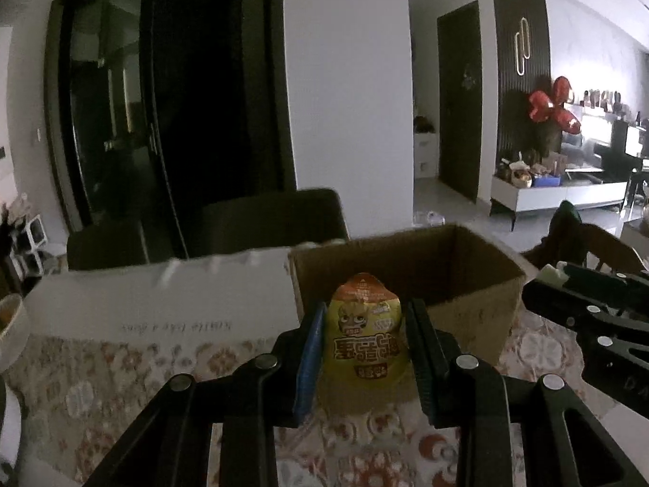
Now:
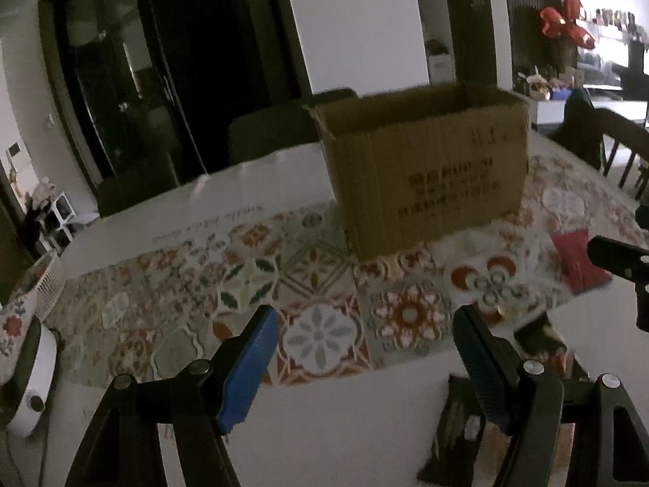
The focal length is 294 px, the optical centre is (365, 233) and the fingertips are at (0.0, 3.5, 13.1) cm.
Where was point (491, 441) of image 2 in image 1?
out of view
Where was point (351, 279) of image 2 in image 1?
[319, 438]
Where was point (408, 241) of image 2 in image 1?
[379, 401]
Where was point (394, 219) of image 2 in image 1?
[366, 382]
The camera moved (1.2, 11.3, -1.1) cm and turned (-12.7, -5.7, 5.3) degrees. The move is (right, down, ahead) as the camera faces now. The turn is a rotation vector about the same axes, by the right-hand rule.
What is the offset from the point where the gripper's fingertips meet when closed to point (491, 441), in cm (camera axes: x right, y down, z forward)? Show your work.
Same point in image 1: out of view, so can't triangulate
Depth ≈ 15.6 cm
Right of the camera ≈ 9.0 cm
Down from the camera ≈ 14.9 cm
From the fingertips = (right, down, depth) − fingertips = (9.0, 14.9, 15.6) − (0.0, 3.5, 13.1) = (9.0, 11.4, 2.5) cm
Between the fingers? no
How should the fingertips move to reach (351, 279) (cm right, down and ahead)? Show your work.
Same point in image 1: (319, 438)
Lens distortion: too large to triangulate
Depth ≈ 31.7 cm
Right of the camera ≈ -1.6 cm
Down from the camera ≈ 5.1 cm
From the fingertips = (right, down, depth) − fingertips = (-1.6, 5.1, 31.7) − (0.0, 3.5, 13.1) = (-1.6, 1.6, 18.6) cm
Between the fingers? no
